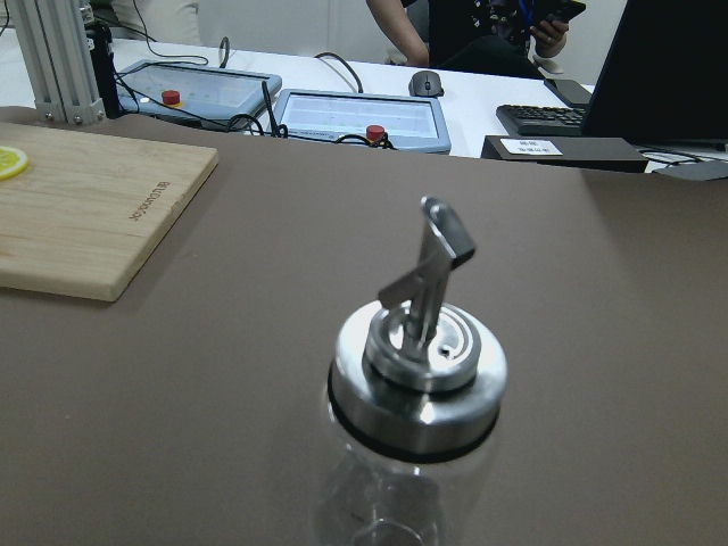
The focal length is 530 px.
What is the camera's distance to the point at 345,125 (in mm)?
873

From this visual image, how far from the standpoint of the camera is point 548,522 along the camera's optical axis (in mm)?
287

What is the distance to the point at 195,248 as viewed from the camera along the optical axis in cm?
45.4

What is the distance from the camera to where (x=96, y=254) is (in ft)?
1.347

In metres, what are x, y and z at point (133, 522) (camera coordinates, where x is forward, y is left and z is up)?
(0.268, 0.118, -0.129)

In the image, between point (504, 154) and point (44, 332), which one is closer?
point (44, 332)

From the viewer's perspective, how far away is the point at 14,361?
0.342 m

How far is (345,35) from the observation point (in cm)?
234.5

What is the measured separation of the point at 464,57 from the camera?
141.2cm

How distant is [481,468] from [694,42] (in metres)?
0.562

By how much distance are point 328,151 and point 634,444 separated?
1.438ft

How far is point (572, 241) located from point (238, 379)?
13.56 inches

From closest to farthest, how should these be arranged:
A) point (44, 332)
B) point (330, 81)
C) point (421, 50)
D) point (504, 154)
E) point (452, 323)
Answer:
point (452, 323)
point (44, 332)
point (504, 154)
point (330, 81)
point (421, 50)

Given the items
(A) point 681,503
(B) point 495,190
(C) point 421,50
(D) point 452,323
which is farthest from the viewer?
(C) point 421,50

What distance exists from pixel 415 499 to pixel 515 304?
0.771 feet

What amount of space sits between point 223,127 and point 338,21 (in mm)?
1689

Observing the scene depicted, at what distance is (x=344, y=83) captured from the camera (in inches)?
43.92

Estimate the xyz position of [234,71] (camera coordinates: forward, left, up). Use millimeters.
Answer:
(1027, 255, 391)

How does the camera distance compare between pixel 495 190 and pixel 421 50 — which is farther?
pixel 421 50

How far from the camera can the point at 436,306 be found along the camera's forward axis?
19.2cm

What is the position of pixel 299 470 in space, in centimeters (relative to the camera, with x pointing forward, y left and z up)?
(29.8, 3.7, -11.3)

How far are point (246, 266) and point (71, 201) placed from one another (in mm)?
173
